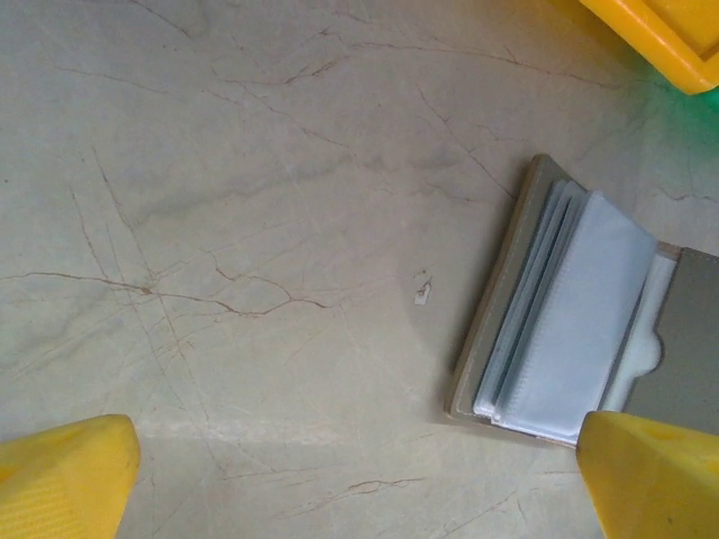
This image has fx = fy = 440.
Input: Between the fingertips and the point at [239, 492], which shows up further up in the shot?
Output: The fingertips
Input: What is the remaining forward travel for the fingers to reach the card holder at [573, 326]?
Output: About 7.7 cm
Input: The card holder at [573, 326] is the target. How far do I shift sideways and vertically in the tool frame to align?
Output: Right 8.6 cm and down 2.3 cm
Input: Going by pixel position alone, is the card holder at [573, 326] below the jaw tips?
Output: No
